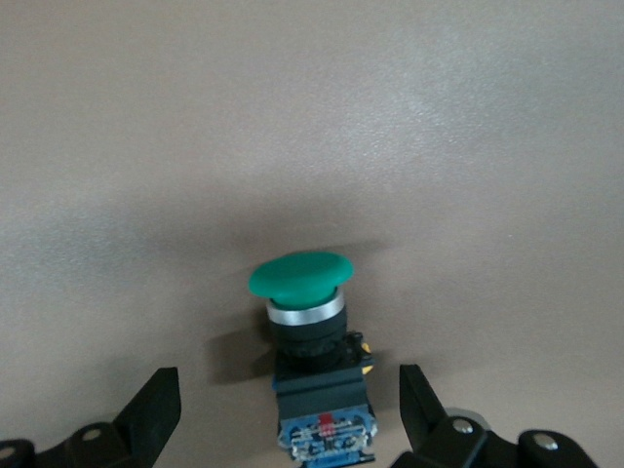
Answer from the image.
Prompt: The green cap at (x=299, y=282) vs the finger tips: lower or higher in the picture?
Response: higher

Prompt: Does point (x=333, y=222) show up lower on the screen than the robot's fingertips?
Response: no

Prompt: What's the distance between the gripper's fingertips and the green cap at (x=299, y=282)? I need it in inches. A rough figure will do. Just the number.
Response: 2

